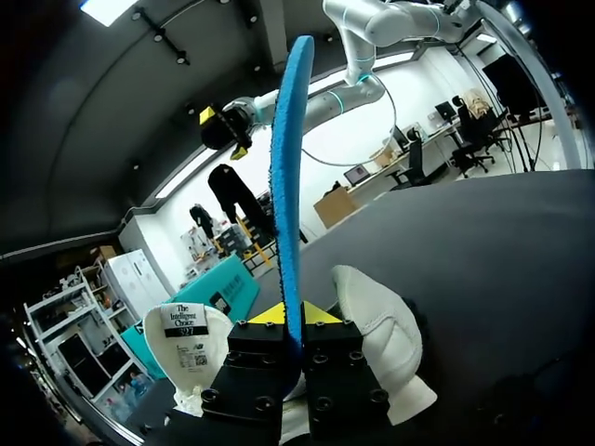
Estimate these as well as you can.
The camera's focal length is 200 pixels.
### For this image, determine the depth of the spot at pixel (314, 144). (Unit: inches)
120.4 in.

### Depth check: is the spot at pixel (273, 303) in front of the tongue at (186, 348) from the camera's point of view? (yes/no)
No.

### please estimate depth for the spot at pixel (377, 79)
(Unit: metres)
0.548 m.

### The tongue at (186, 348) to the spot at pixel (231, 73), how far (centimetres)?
349.8 cm.

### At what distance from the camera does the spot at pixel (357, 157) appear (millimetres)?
3038 mm.

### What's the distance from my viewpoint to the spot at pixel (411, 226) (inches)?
14.9 in.

